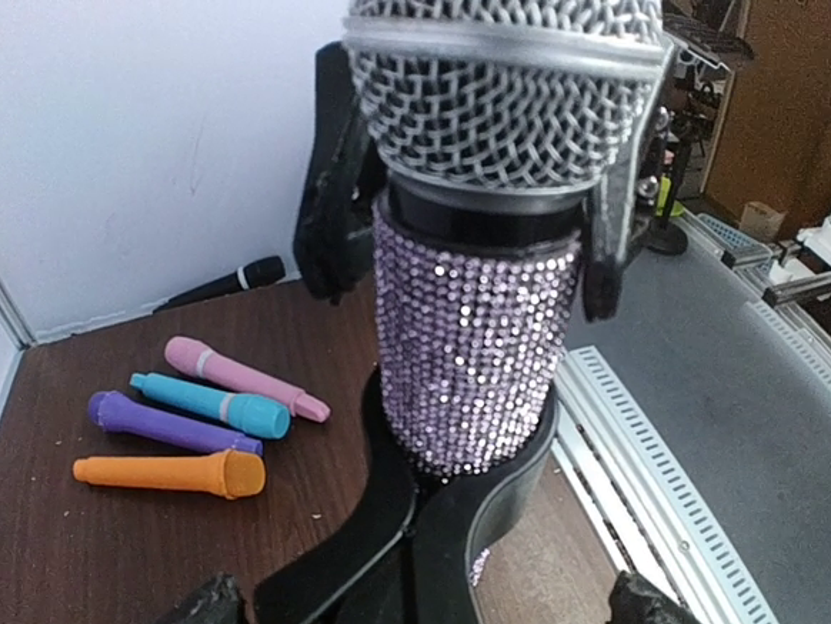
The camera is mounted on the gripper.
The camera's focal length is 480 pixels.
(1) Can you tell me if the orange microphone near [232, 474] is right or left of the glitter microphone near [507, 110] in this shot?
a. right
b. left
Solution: b.
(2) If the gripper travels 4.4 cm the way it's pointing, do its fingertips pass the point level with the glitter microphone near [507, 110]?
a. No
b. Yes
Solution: b.
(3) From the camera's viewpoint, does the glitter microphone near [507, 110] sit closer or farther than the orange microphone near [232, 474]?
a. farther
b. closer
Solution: b.
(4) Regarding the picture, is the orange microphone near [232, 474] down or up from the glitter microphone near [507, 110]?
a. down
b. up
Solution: a.
